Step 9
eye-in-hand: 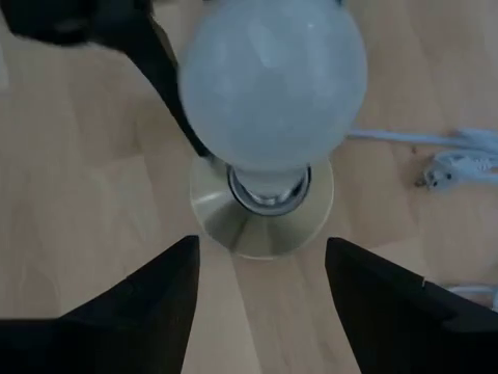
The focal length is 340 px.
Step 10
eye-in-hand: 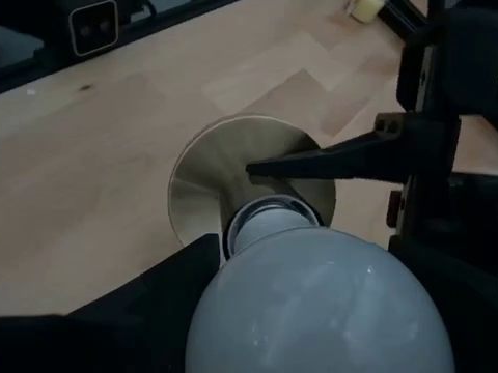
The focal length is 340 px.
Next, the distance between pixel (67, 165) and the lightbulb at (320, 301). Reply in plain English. About 24.4 cm apart.
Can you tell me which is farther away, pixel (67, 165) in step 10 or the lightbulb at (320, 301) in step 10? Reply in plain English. Farther: pixel (67, 165) in step 10
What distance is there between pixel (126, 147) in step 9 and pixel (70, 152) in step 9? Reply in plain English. Close to 4.2 cm.
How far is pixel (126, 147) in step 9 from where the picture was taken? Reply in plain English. Roughly 24.0 cm from the viewpoint.
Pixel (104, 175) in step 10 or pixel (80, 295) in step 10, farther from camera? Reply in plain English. My answer is pixel (104, 175) in step 10.
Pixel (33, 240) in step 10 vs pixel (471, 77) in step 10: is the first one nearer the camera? No.
